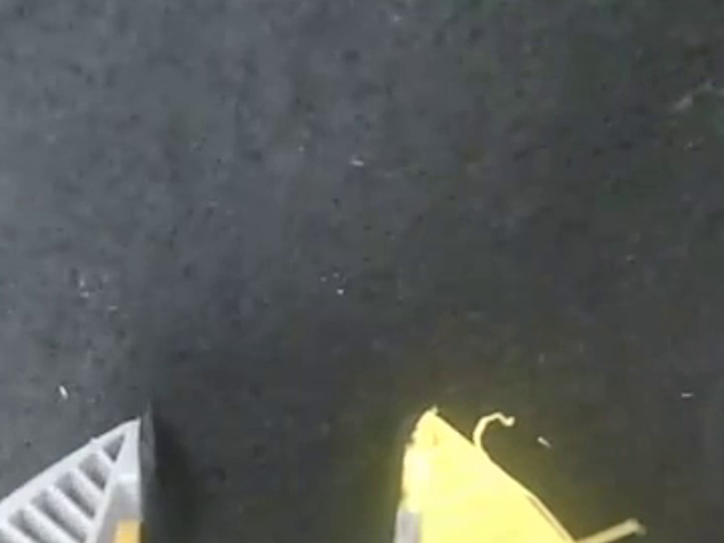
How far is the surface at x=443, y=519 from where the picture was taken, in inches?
approx. 4.0 in

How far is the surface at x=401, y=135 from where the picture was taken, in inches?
approx. 4.4 in

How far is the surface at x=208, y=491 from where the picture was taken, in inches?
approx. 4.7 in

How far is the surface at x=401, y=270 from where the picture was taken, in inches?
approx. 4.5 in

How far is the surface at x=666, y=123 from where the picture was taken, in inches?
approx. 4.7 in

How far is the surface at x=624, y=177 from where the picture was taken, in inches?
approx. 4.7 in

